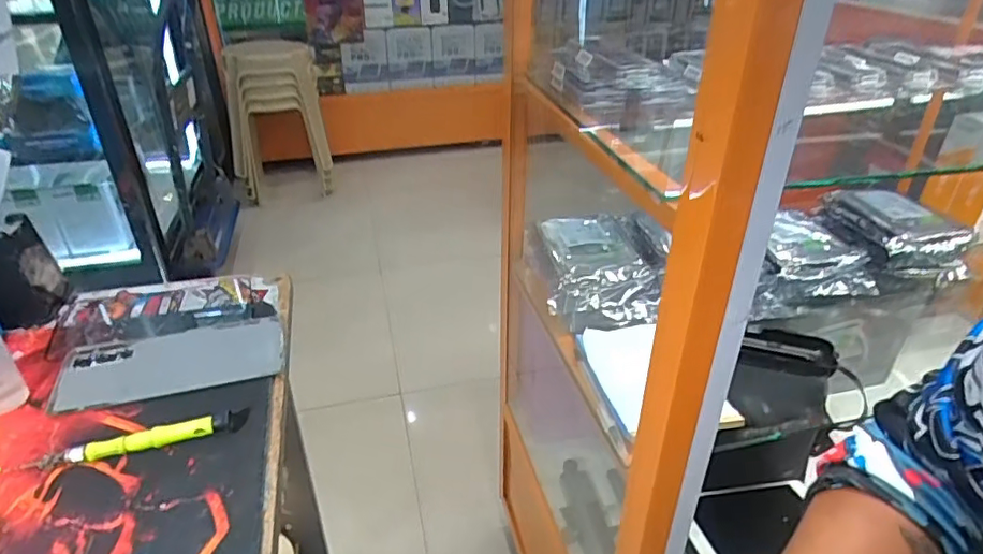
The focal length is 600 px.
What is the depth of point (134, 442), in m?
0.384
